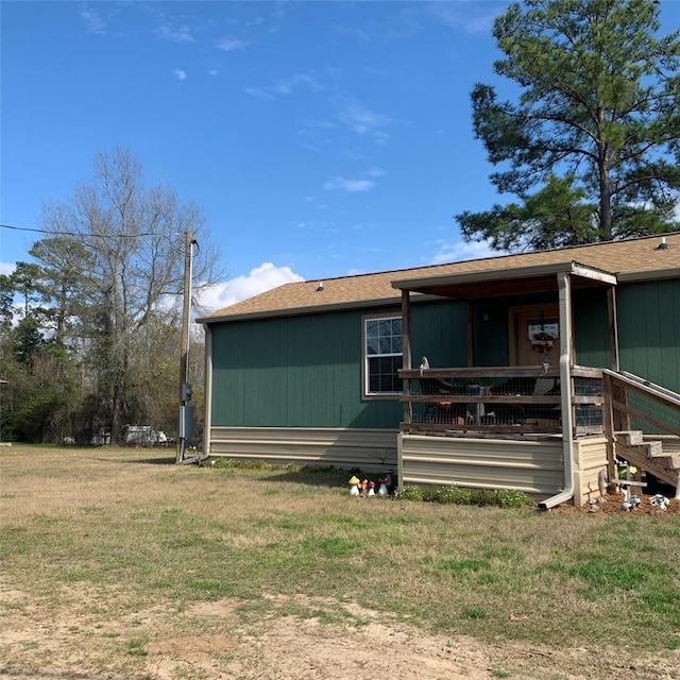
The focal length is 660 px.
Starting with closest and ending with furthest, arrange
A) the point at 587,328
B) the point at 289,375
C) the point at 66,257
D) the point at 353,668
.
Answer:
the point at 353,668 < the point at 587,328 < the point at 289,375 < the point at 66,257

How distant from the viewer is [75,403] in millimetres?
24797

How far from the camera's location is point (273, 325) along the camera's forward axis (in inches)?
502

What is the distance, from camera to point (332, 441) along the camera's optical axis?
11.7 meters

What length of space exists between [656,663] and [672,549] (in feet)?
8.04

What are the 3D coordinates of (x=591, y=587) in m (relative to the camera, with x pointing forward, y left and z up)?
(4.47, -1.70, -1.67)

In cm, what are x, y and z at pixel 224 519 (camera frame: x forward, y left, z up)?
(715, 125, -194)

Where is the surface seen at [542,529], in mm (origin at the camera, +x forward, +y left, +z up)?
(6262, -1920, -1799)

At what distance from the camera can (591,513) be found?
7082 millimetres

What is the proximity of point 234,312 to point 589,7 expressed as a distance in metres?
13.5

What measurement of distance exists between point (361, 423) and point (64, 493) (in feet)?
15.7

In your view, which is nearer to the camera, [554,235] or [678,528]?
[678,528]

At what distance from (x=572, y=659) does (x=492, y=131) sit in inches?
732

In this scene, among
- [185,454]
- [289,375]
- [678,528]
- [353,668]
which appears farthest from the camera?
[185,454]

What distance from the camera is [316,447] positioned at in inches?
468

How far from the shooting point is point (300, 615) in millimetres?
3996

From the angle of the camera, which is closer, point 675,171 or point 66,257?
point 675,171

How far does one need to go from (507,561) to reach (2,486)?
8.60 meters

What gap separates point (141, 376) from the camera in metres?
22.9

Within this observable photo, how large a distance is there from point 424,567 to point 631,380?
4.54 m

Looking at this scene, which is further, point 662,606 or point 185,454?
point 185,454

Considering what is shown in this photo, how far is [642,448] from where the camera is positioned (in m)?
7.92

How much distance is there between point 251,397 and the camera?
42.3 feet
